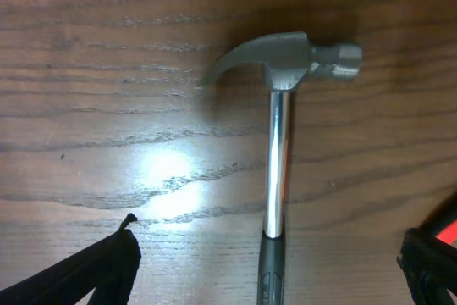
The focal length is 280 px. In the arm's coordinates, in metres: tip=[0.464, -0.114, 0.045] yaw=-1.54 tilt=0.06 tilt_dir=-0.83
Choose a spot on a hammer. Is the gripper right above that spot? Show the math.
Hammer: pixel (277, 145)
Where the gripper would land: (262, 177)
Offset right in the image ≈ 0.008 m
Offset up in the image ≈ 0.021 m
Image right, in the arm's axes = (cos(yaw), sin(yaw)) = (cos(-1.54), sin(-1.54)) = (0.031, -1.000)
Image up, in the arm's axes = (-sin(yaw), cos(yaw)) = (1.000, 0.031)
Move = offset right × image right + offset up × image up = 0.008 × (0.031, -1.000) + 0.021 × (1.000, 0.031) = (0.021, -0.007) m
Goal = tip + move = (0.464, -0.114) + (0.021, -0.007) = (0.485, -0.121) m
Distance to move = √(0.021² + (-0.007)²) = 0.022 m
Lined up (within 0.02 m)? 0.022 ≥ 0.02, so no
